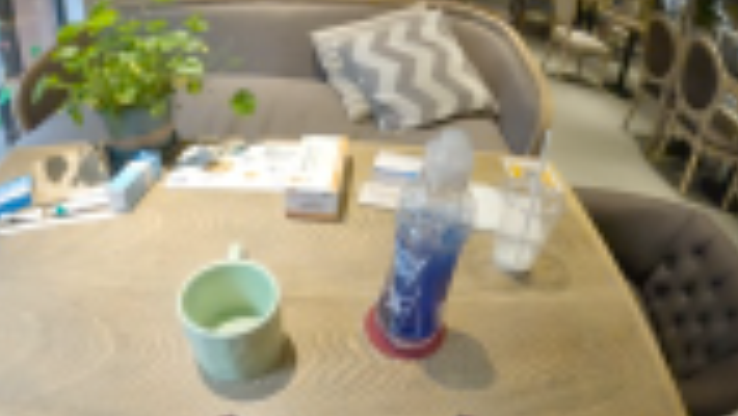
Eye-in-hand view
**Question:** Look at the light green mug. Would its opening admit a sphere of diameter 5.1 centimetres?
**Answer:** Yes.

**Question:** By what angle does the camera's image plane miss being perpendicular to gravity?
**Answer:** 54°.

